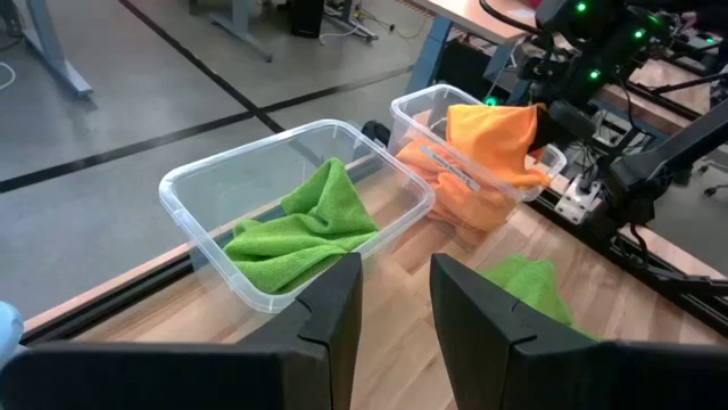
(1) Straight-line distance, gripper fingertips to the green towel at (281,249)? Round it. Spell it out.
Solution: twenty-eight centimetres
